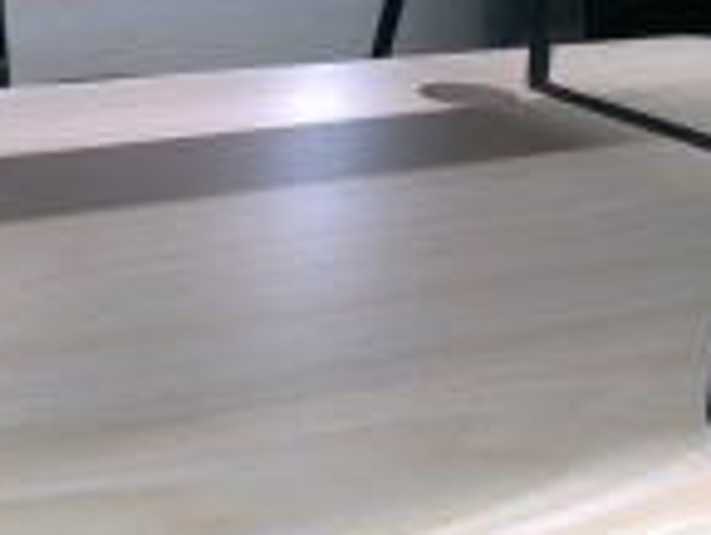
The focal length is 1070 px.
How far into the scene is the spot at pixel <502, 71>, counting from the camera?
Estimated at 630 mm.
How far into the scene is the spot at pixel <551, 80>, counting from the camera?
Estimated at 587 mm.
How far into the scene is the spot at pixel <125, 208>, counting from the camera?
Estimated at 376 mm.
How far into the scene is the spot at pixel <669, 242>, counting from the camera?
Estimated at 385 mm.
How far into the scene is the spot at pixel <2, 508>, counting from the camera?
Estimated at 211 mm.
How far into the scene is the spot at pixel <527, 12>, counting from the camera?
Estimated at 1595 mm.
